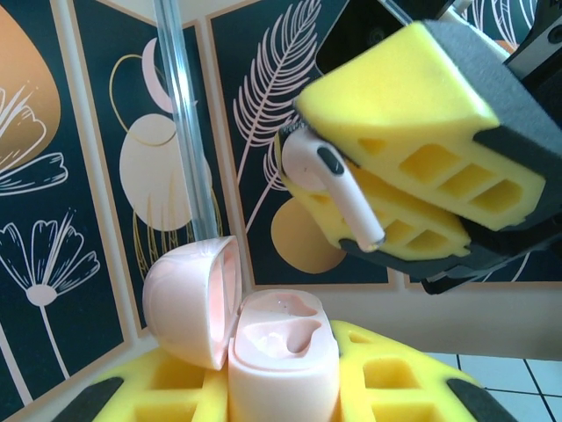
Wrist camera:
Input: Judging from the image, how far is the spot at pixel (100,281) from the pink charging case located at (283,364) (m)? Digits only.
Output: 0.613
Input: Which lies at the greater depth: the spot at pixel (216,184) or the spot at pixel (379,138)?
Output: spot at pixel (216,184)
Input: Is the pink charging case located at (283,364) at less than 0.1 m from the camera?
Output: Yes.
Input: Tell me which of the spot at pixel (214,257) and the spot at pixel (100,281) is more distant from the lens.
Output: spot at pixel (100,281)
Input: How far does the camera sit from the spot at pixel (491,352) (m)? Digits only.
Output: 0.652
Input: How much distance lies between the spot at pixel (491,352) and the spot at pixel (214,257), point to point (m)? Digits only.
Output: 0.758
Input: Distance from the spot at pixel (18,225) to the spot at pixel (371,382) (m)? Digits only.
Output: 0.553
Input: Find the distance between the spot at pixel (371,382) and the camera. (Unit: m) Digits only.
Output: 0.071
